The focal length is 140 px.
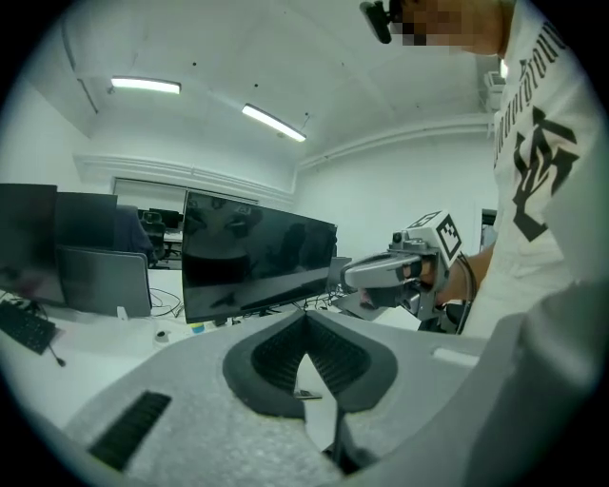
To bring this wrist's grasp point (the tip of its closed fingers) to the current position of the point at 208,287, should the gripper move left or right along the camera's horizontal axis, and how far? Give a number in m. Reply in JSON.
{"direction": "left", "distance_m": 0.274}

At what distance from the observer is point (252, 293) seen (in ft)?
1.468

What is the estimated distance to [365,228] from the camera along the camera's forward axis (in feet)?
7.912

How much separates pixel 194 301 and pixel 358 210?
266.4 centimetres

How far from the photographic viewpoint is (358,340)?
0.060 m

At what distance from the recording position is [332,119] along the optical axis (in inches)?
89.33

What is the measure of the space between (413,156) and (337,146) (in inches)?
57.96

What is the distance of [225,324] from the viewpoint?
44.6cm

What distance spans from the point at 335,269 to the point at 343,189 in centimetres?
228.7

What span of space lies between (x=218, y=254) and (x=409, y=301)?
0.433 metres

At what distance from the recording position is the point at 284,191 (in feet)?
11.583

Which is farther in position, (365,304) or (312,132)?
(312,132)

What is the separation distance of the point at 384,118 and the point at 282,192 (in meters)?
2.760

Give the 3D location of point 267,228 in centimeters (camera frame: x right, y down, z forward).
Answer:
(-11.4, -3.5, 44.8)

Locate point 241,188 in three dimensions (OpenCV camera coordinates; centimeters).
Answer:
(-141.3, -115.0, 299.3)

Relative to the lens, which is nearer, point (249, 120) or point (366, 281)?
point (366, 281)

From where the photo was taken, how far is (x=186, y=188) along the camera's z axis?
260.3cm

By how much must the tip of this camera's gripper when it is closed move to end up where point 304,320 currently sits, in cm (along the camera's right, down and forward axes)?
(-0.8, 0.7, -1.0)

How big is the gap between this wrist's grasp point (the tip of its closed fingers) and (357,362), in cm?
6.0

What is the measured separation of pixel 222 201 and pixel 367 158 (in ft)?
9.528

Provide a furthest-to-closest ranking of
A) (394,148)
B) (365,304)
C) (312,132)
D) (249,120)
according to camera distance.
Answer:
(312,132), (249,120), (394,148), (365,304)

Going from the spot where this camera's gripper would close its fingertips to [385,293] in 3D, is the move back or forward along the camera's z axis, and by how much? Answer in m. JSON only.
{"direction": "forward", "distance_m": 0.094}

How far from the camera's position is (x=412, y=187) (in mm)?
1842

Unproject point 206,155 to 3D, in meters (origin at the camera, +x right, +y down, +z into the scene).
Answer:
(-1.996, -1.721, 2.349)

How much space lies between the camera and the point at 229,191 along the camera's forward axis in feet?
9.724

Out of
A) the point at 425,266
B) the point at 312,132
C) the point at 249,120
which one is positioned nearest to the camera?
the point at 425,266

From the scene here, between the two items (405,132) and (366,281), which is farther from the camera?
(405,132)
